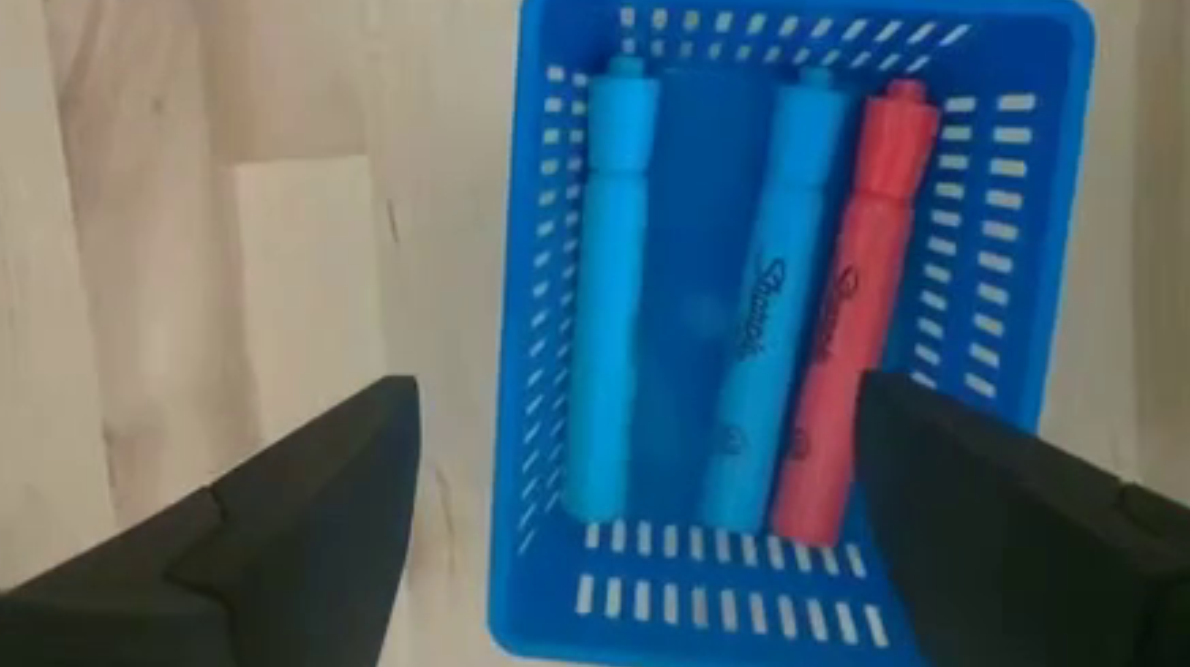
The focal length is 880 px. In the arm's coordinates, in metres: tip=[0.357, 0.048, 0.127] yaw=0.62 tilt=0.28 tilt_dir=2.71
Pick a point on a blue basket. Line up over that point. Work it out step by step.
Blue basket: at (788, 36)
Going straight down, the gripper lands at: (664, 270)
Gap right in the picture ≈ 0.027 m
Gap up in the picture ≈ 0.058 m
Picture right, in the arm's axes = (cos(yaw), sin(yaw)) = (cos(0.62), sin(0.62)) = (0.814, 0.581)
Picture up, in the arm's axes = (-sin(yaw), cos(yaw)) = (-0.581, 0.814)
Move = gap right × picture right + gap up × picture up = 0.027 × (0.814, 0.581) + 0.058 × (-0.581, 0.814) = (-0.012, 0.063) m
New position = tip + move = (0.357, 0.048) + (-0.012, 0.063) = (0.345, 0.111) m
Length of the move = √((-0.012)² + 0.063²) = 0.064 m
Already lined up (within 0.02 m)? 0.064 ≥ 0.02, so no
